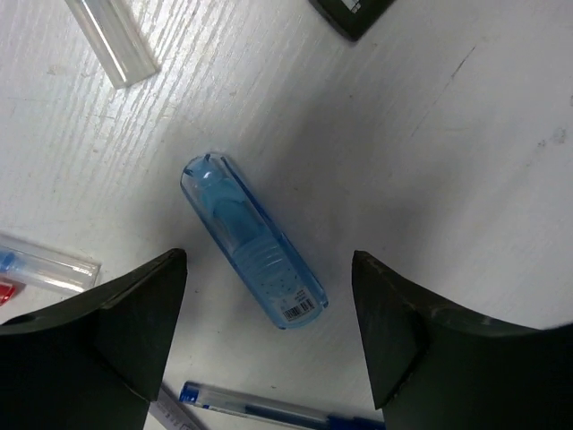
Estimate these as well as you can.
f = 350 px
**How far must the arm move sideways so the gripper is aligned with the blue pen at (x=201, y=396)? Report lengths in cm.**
Left: 3.4 cm

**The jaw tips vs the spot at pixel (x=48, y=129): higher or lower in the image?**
Lower

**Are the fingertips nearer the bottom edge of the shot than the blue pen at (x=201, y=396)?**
No

